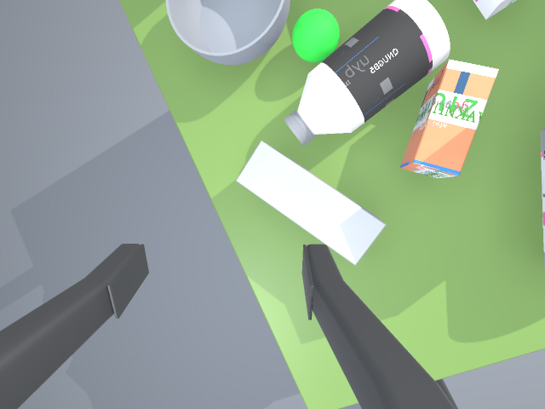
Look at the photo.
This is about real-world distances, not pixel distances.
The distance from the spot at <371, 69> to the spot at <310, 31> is 3 inches.
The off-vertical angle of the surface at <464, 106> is 90°.
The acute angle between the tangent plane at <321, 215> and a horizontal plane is 0°.
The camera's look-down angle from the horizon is 76°.
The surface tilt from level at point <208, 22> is 0°.
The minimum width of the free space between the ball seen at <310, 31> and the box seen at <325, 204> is 3 inches.
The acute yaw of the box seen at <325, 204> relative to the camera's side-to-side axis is 34°.
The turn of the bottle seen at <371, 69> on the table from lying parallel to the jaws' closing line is 37°.
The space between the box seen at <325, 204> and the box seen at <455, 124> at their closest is 2 inches.
